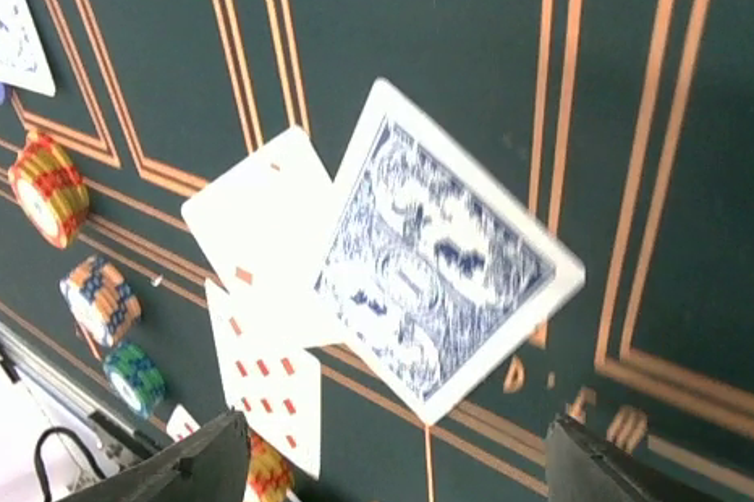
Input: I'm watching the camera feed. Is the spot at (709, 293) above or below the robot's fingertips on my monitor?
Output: above
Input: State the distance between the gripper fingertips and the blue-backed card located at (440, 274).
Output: 4.2 cm
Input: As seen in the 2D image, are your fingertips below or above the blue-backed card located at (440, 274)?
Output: below
